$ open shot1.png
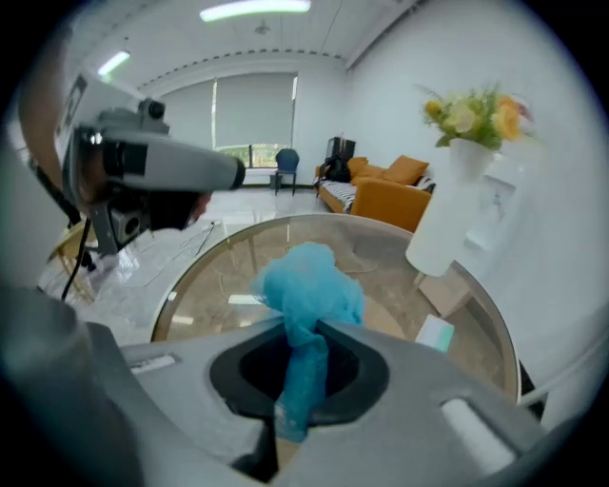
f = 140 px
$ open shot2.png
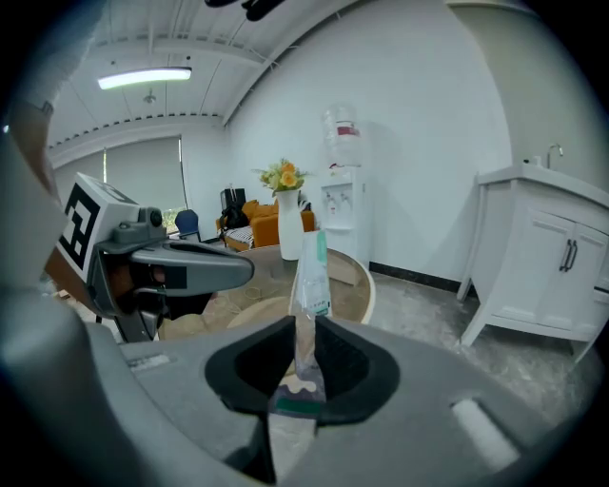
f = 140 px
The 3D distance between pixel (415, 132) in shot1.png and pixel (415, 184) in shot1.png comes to two feet.
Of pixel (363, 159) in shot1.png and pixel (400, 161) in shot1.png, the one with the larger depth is pixel (363, 159) in shot1.png.
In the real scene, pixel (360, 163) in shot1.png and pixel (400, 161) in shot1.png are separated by three feet, point to point.
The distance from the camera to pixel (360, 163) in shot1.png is six feet.
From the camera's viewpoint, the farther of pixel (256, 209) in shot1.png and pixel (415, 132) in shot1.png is pixel (256, 209) in shot1.png.
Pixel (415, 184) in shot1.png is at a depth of three feet.
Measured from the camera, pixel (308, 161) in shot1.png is nine feet away.
